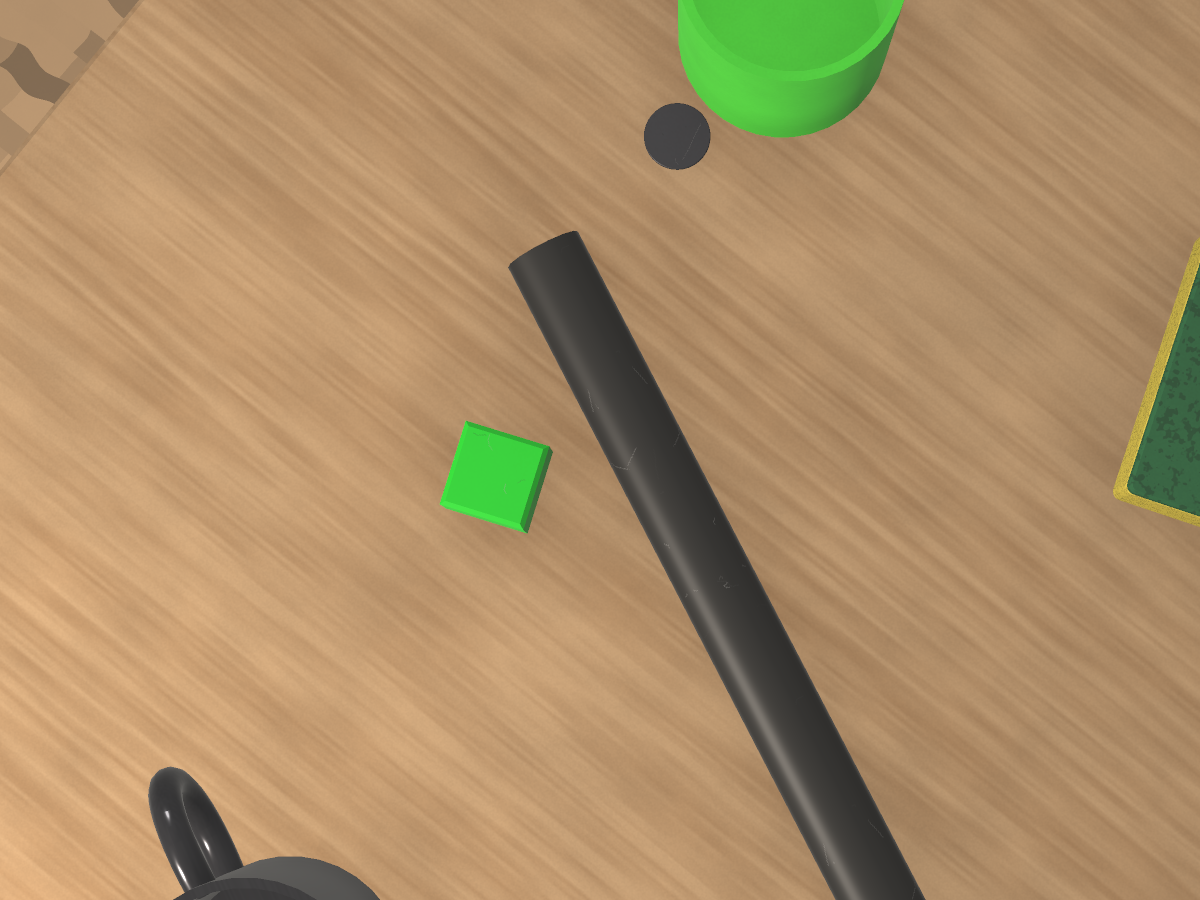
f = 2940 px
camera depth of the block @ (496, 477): 92 centimetres
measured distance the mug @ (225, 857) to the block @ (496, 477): 14 centimetres
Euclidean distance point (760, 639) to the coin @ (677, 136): 17 centimetres
